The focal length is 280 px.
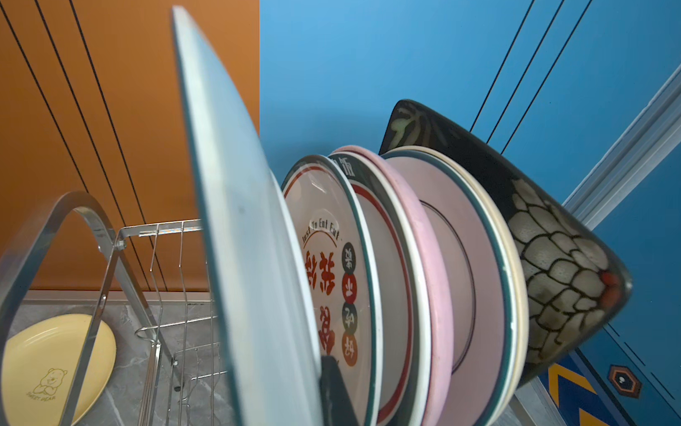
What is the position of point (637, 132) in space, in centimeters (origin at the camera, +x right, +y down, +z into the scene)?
(45.6, -11.7, 49.4)

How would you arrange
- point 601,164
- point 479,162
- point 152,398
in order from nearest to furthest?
point 479,162 < point 152,398 < point 601,164

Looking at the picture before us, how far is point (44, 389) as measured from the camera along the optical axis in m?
0.396

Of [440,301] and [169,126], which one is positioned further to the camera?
[169,126]

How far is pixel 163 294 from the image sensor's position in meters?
0.573

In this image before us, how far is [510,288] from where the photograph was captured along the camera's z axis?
0.150m

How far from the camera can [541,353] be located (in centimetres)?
16.7

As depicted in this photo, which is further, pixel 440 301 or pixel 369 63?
pixel 369 63

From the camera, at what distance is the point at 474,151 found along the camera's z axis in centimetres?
19.5

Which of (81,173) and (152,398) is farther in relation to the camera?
(81,173)

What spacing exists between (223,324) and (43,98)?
473 mm

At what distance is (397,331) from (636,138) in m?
0.579

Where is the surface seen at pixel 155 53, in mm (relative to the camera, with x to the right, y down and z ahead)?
(-226, -181, 316)

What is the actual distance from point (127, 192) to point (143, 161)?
71 millimetres

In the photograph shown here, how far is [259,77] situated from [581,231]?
0.350 meters

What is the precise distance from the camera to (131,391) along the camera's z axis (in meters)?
0.426

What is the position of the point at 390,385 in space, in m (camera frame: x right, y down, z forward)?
(0.023, 0.079, 0.142)

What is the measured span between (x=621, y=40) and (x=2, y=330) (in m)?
0.657

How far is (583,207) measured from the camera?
57.0 cm

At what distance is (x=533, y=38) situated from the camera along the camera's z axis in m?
0.391

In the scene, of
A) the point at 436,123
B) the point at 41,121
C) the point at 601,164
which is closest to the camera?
the point at 436,123

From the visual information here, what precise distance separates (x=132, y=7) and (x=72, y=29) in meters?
0.077

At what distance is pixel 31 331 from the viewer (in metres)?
0.428
